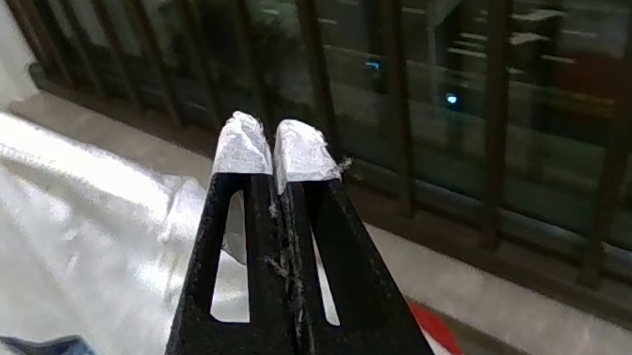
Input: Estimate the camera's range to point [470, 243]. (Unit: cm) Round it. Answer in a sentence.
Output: Seen from the camera, point [470, 243] lies at a depth of 86 cm.
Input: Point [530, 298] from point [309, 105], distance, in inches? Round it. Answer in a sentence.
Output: Measured in 3D, the distance from point [530, 298] to point [309, 105] is 16 in.
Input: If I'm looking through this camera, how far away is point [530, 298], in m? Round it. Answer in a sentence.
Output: Along the camera's viewing axis, point [530, 298] is 0.82 m out.
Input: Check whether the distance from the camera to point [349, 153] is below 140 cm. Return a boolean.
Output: true
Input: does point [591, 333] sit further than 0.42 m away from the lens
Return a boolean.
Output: true
